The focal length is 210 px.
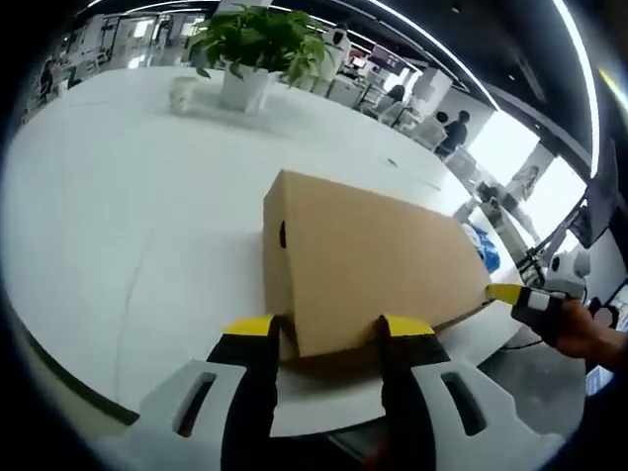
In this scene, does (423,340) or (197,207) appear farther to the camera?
(197,207)

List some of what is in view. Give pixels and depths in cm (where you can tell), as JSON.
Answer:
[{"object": "round white table", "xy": [117, 226]}, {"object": "closed brown cardboard shoe box", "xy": [364, 260], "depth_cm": 14.6}, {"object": "green potted plant", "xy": [257, 43]}]

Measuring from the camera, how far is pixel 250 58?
325 mm

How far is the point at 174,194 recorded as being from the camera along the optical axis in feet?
0.744

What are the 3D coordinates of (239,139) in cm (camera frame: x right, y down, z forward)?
(-14.8, -18.8, 36.4)

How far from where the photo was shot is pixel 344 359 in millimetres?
184

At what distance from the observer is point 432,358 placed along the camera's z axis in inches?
2.54

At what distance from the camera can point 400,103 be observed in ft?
7.860

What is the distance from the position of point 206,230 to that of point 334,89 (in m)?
3.196

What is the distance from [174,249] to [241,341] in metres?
0.158

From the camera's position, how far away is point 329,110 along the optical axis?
76.7cm

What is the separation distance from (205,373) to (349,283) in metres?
0.098

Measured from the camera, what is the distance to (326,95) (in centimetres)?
262.4

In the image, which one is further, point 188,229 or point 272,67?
point 272,67

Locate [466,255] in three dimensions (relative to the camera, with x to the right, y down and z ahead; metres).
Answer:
(0.200, 0.029, 0.222)

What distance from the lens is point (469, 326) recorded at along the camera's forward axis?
0.904 feet

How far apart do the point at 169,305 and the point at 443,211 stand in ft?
2.174

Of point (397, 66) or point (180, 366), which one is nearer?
point (180, 366)
